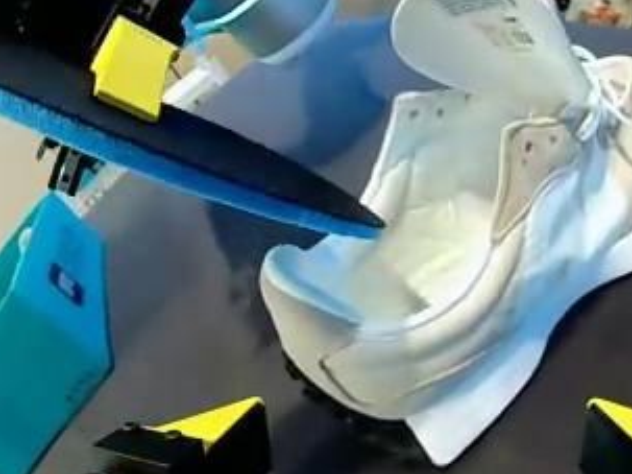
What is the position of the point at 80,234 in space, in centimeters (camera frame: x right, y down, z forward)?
(-38.2, -0.4, 63.4)

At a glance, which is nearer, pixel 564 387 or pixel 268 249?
pixel 564 387

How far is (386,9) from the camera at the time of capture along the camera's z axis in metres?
2.156

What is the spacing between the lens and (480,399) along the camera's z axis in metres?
0.180

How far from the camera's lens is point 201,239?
1.644ft

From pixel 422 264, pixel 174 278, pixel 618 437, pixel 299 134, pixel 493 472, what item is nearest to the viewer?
pixel 618 437

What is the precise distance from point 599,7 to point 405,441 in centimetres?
222.5

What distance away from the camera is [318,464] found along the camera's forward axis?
0.759 ft

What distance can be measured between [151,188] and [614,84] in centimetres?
72.6

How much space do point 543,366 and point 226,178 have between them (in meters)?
0.185

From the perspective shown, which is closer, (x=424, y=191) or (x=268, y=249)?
(x=424, y=191)

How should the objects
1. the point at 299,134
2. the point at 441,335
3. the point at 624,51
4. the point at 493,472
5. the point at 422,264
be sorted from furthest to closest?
the point at 299,134 > the point at 624,51 > the point at 422,264 > the point at 493,472 > the point at 441,335

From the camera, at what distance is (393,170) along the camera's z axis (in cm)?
21.1

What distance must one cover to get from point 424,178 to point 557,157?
0.077m

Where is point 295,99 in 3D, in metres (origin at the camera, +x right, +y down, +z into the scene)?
(-0.038, -0.208, 0.654)

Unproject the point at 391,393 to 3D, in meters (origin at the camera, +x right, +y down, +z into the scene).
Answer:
(0.027, 0.061, 0.163)

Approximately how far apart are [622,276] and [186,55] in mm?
2227

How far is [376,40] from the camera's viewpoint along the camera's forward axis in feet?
2.192

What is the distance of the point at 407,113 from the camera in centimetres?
19.9

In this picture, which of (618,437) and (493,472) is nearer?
(618,437)

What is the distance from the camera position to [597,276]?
188 mm

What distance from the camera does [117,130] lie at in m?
0.079

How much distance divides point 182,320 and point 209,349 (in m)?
0.066
